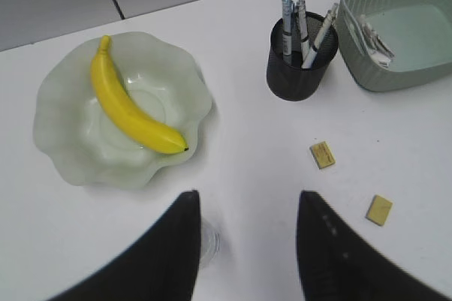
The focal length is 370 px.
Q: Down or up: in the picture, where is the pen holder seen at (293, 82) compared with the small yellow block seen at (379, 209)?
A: up
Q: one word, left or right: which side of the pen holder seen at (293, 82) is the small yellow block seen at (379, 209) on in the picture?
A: right
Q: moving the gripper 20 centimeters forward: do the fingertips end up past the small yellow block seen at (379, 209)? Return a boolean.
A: false
